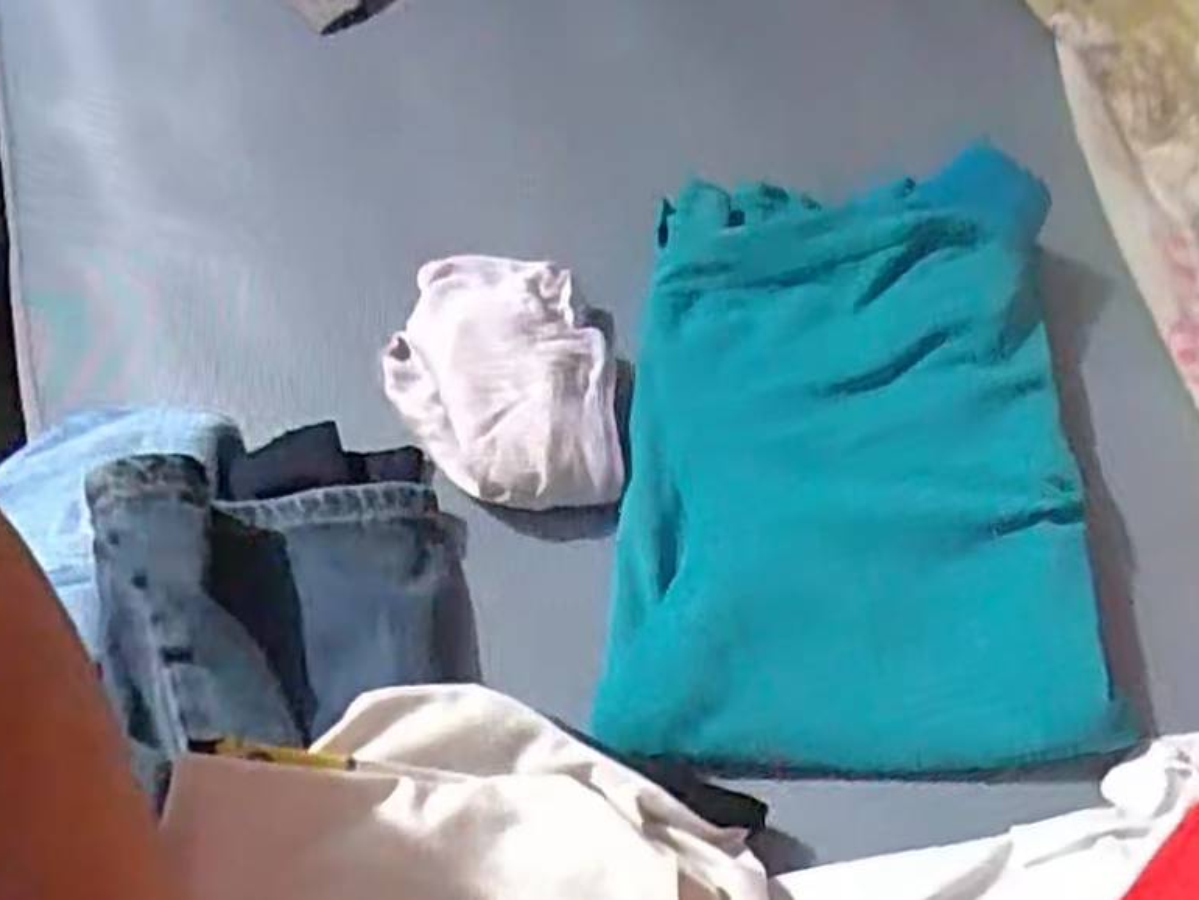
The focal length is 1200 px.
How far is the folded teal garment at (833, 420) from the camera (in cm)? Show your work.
Endpoints: (969, 147), (969, 777)
True size ≈ 29.8 cm
Apparent size = 777 − 147 = 630 px
Distance from the camera = focal length × true size / apparent size = 1200 × 29.8 / 630 = 56.8 cm
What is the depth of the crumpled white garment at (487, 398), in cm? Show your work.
Endpoints: (501, 257), (502, 507)
True size ≈ 12.0 cm
Apparent size = √((502 − 501)² + (507 − 257)²) = 250 px
Distance from the camera = focal length × true size / apparent size = 1200 × 12.0 / 250 = 57.6 cm
